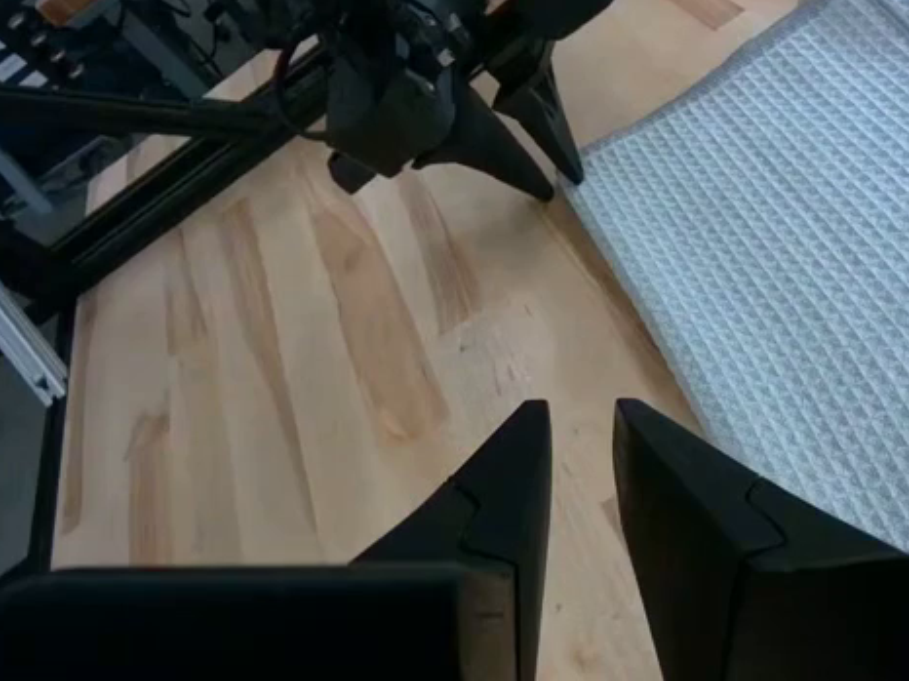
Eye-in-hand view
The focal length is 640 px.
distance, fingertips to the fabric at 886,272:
207 millimeters.
